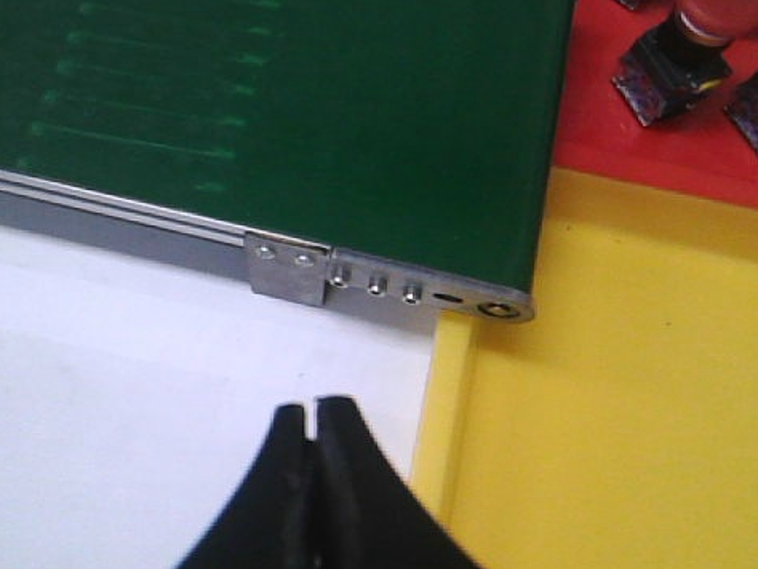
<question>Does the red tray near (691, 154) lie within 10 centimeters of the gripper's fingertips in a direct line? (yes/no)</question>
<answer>no</answer>
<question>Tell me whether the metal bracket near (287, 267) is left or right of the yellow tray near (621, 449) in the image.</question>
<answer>left</answer>
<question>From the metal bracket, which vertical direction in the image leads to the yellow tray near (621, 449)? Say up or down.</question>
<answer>down</answer>
